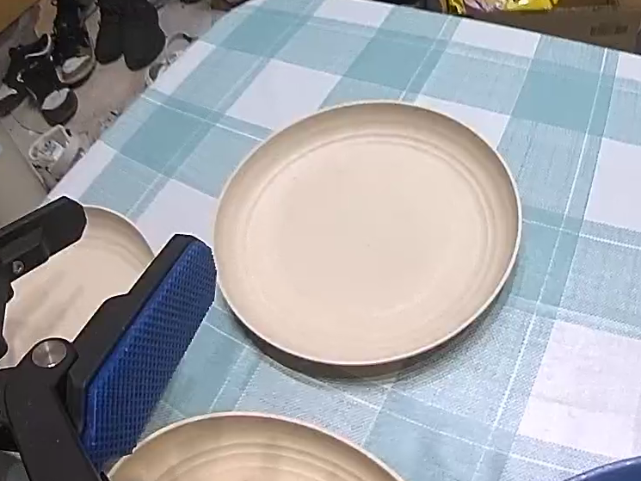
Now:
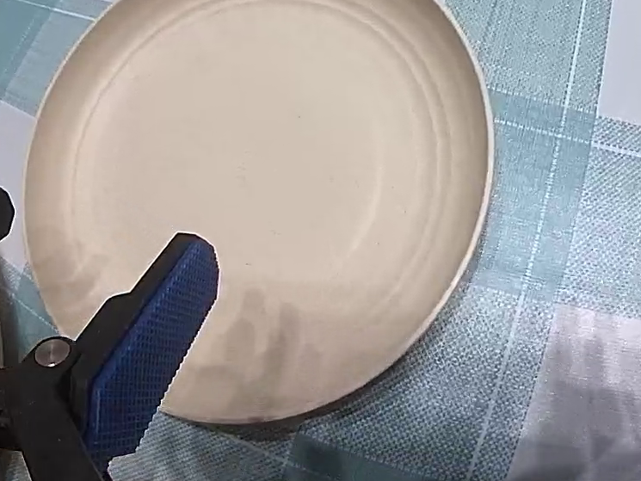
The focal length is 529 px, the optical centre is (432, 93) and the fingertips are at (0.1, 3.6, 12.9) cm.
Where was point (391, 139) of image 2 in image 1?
[460, 226]
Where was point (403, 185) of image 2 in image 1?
[467, 251]
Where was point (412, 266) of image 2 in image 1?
[466, 296]
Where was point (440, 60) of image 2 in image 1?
[493, 182]
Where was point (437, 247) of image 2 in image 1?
[482, 285]
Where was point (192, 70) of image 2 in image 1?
[333, 178]
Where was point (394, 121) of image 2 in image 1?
[463, 216]
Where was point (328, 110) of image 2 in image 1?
[421, 209]
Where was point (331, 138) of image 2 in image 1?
[423, 225]
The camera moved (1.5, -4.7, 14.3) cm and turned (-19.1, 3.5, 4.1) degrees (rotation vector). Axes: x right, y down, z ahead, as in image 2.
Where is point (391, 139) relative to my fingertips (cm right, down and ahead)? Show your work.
Match in image 1: (460, 226)
Lens distortion: small
With the camera's turn undone = (460, 226) rotated by (19.1, -3.5, -4.1) degrees = (430, 46)
Shift in y = 46 − 139 = -93 px
Pixels from centre = 46 − 93 = -47 px
Depth = (focal length × move down − pixels from centre × move ahead) / shift = (529 × (-4.7) − (-47) × 14.3) / (-93) = (-2486.3 − (-672.1)) / (-93) = -1814.2 / (-93) = 19.5 cm
Right of the camera = (x − centre x) × depth / focal length = (391 − 432) × 19.5 / 529 = -1.5 cm
Down from the camera = (y − centre y) × depth / focal length = (139 − 93) × 19.5 / 529 = 1.7 cm
Offset = (right, down, depth) − fingertips = (-1.5, 1.7, 19.5) − (0.1, 3.6, 12.9) = (-1.6, -1.9, 6.6) cm
If I closed now, would that point be between the fingertips? no
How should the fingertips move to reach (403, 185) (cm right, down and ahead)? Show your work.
Match in image 1: (467, 251)
Lens distortion: small
With the camera's turn undone = (467, 251) rotated by (19.1, -3.5, -4.1) degrees = (438, 68)
Shift in y = 68 − 185 = -117 px
Pixels from centre = 68 − 93 = -25 px
Depth = (focal length × move down − pixels from centre × move ahead) / shift = (529 × (-4.7) − (-25) × 14.3) / (-117) = (-2486.3 − (-357.5)) / (-117) = -2128.8 / (-117) = 18.2 cm
Right of the camera = (x − centre x) × depth / focal length = (403 − 432) × 18.2 / 529 = -1.0 cm
Down from the camera = (y − centre y) × depth / focal length = (185 − 93) × 18.2 / 529 = 3.2 cm
Offset = (right, down, depth) − fingertips = (-1.0, 3.2, 18.2) − (0.1, 3.6, 12.9) = (-1.1, -0.4, 5.3) cm
If I closed now, would that point be between the fingertips? no
